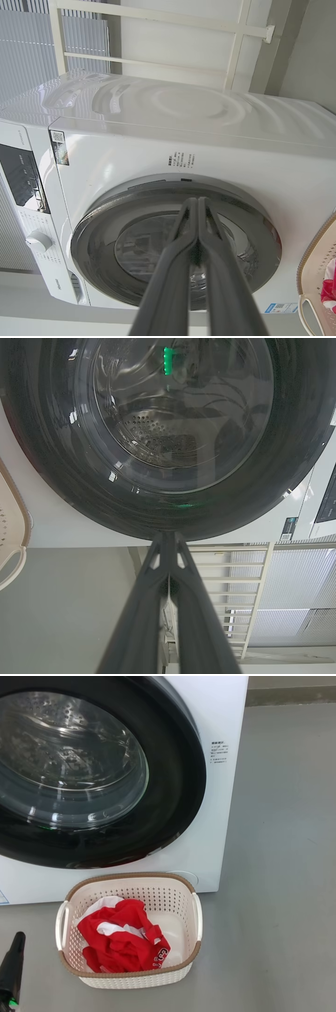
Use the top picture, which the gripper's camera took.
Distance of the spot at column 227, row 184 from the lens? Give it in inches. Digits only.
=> 17.2
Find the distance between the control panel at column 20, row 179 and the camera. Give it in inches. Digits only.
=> 19.7
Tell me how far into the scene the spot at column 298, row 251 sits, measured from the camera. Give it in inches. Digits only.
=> 20.1
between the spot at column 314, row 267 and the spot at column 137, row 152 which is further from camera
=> spot at column 314, row 267
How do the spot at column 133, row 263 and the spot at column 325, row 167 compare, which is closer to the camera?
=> spot at column 325, row 167
